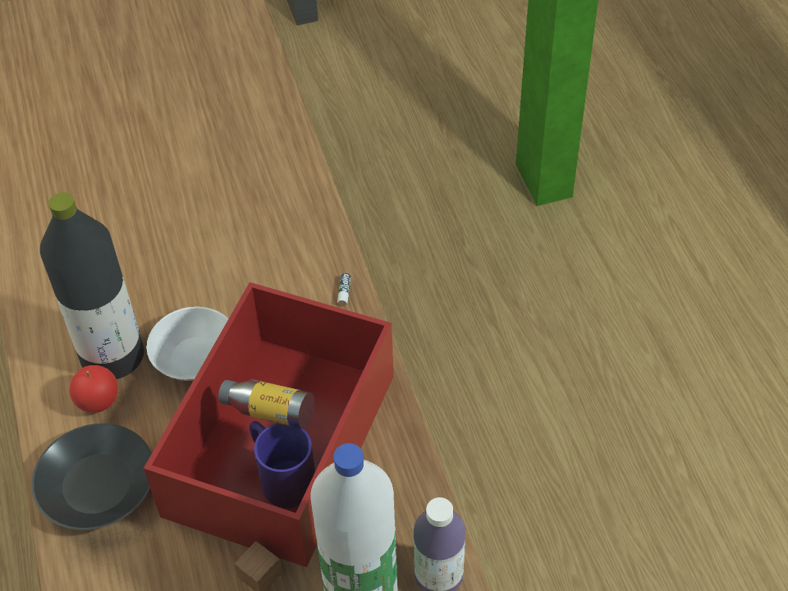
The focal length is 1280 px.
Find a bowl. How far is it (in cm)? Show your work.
Position in the image: (184, 341)
Edge pixels: (162, 372), (199, 307)
Size in pixels = √((199 - 162)² + (372 - 307)²) = 75 px
Real size ≈ 10.5 cm
Depth = focal length · real size / size in pixels = 1280 · 10.5 / 75 = 179.2 cm
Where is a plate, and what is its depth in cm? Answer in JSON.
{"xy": [91, 476], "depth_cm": 164.0}
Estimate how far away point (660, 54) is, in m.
3.249
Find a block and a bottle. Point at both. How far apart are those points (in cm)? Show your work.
Block: at (258, 567), depth ≈ 151.8 cm
Bottle: at (439, 547), depth ≈ 144.1 cm
Gap in the image plane ≈ 21.6 cm
Depth gap = 151.8 - 144.1 = 7.7 cm
Straight-line distance = √(gap in the image plane² + depth gap²) = √(21.6² + 7.7²) = 22.9 cm
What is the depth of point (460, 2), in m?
3.391
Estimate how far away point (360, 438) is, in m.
1.647
